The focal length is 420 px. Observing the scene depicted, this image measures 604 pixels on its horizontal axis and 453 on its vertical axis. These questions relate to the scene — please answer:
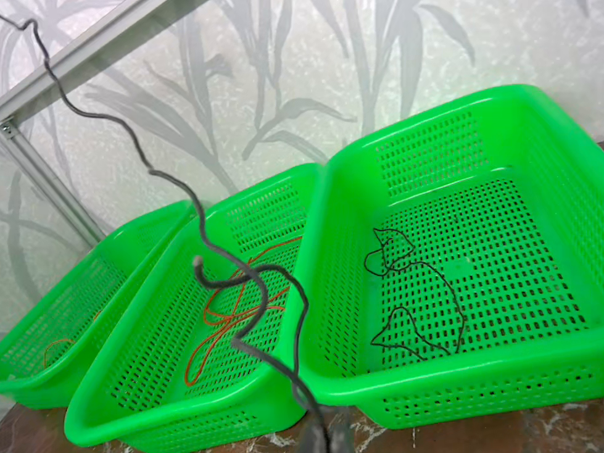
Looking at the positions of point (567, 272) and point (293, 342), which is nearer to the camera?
point (293, 342)

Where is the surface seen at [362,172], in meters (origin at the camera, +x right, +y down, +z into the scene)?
(0.083, -0.069, 0.560)

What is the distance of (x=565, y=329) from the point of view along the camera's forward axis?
12.66 inches

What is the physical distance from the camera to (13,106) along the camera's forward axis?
774 mm

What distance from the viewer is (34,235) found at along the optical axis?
0.875 m

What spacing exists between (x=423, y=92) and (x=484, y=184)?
0.143 metres

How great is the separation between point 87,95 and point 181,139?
7.27 inches

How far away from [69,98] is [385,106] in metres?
0.574

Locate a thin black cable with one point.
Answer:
(82, 113)

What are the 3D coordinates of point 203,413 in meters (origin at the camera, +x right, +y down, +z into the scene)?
(-0.076, 0.135, 0.336)

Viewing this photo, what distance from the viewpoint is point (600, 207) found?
11.79 inches

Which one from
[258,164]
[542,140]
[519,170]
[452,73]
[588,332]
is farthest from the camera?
[258,164]

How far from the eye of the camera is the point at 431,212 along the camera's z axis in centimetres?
52.3

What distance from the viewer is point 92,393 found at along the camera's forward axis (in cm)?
44.7

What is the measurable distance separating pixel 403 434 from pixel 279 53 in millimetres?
477

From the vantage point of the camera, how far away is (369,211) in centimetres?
56.7

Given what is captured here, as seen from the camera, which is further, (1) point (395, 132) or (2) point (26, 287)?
(2) point (26, 287)

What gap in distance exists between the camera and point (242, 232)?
0.682 meters
